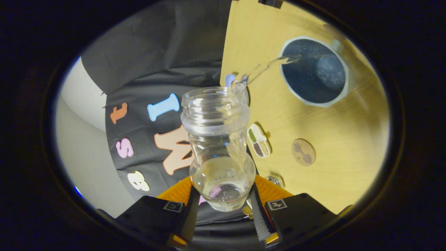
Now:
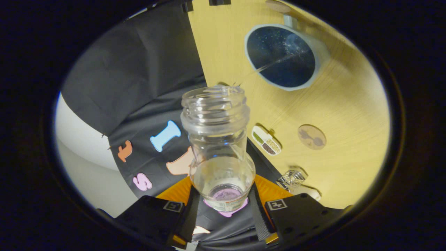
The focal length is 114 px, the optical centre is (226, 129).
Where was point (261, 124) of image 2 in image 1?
[260, 124]
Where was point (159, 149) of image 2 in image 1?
[153, 118]
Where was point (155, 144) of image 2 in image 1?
[150, 113]
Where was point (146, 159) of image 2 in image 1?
[137, 126]
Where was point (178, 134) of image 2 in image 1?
[176, 109]
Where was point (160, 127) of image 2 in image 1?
[161, 97]
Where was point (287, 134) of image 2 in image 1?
[281, 141]
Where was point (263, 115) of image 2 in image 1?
[265, 116]
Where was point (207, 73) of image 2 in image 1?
[226, 61]
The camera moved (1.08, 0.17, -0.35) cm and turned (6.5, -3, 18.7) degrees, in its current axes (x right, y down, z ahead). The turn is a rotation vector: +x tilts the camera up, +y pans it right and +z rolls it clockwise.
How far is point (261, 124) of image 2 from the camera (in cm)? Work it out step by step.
In image 1: (260, 124)
Lens distortion: small
Without the rotation = (260, 124) rotated by (-6.5, 3, -18.7) degrees = (265, 125)
Parallax in x = 265 − 261 = 4 px, too small to triangulate
Estimated depth ≈ 42.3 cm
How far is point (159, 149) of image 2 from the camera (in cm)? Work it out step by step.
In image 1: (153, 118)
Lens distortion: too large to triangulate
Estimated depth ≈ 83.6 cm
